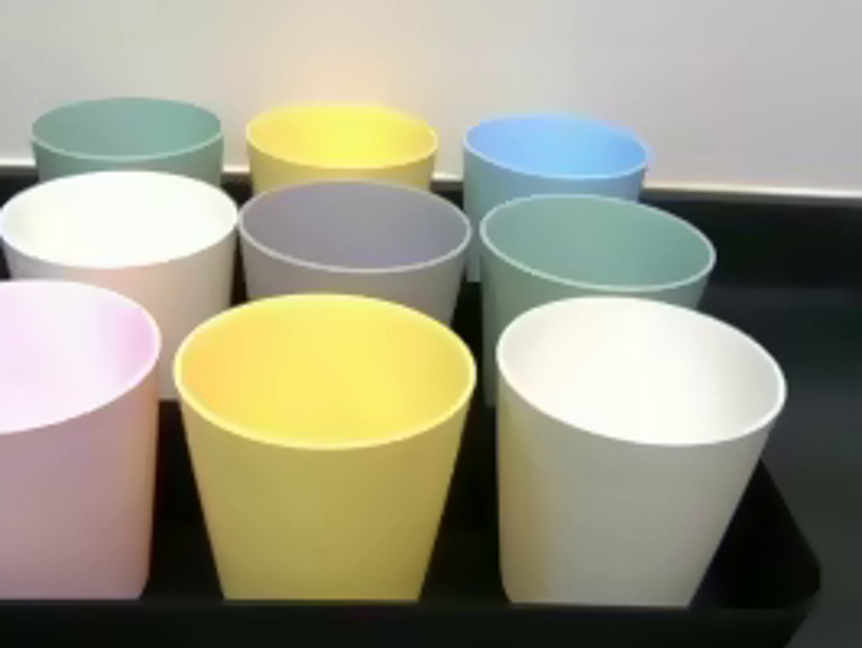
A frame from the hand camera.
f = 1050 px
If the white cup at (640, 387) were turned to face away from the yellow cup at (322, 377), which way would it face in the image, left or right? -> right
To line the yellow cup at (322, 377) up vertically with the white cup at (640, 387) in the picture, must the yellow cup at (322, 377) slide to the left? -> no
